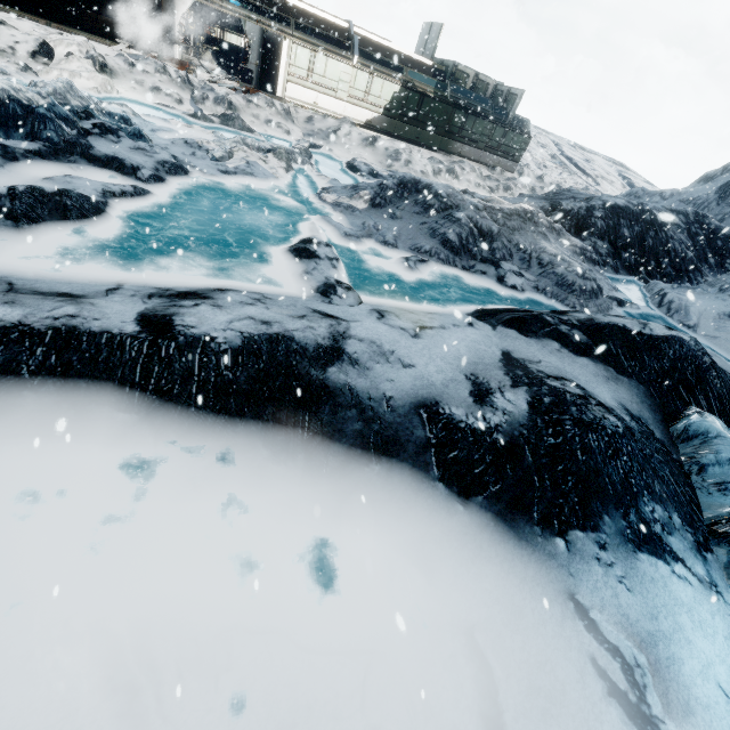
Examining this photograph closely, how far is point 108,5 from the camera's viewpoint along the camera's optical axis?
1723 cm

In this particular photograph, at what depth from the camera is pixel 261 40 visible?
19.5m

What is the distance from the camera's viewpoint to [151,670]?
263 centimetres

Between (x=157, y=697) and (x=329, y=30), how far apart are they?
29.4 metres

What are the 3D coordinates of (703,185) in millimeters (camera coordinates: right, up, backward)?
(30548, 16227, -32969)

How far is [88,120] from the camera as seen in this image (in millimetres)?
9227

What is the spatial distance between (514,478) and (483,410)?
99 centimetres

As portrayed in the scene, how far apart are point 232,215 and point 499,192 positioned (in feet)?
68.4

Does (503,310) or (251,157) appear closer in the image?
(503,310)

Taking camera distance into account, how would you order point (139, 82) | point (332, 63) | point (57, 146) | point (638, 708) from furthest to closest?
1. point (332, 63)
2. point (139, 82)
3. point (57, 146)
4. point (638, 708)

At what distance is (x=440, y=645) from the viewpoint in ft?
10.7

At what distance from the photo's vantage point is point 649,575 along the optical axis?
4.13 m

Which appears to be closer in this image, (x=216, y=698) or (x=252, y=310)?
(x=216, y=698)

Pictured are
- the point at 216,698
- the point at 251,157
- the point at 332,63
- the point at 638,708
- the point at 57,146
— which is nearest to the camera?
the point at 216,698

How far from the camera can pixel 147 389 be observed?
13.5 ft

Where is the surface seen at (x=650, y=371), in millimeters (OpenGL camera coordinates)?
(5804, -127, -7414)

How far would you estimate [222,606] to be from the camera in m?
3.05

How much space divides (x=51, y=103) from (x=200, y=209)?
374 cm

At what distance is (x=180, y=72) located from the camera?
1678 centimetres

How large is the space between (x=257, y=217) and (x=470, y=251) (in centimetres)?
628

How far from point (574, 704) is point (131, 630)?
3699 millimetres

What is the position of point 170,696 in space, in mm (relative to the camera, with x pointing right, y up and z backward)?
(-1362, -2321, -2557)

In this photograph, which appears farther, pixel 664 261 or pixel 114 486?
pixel 664 261
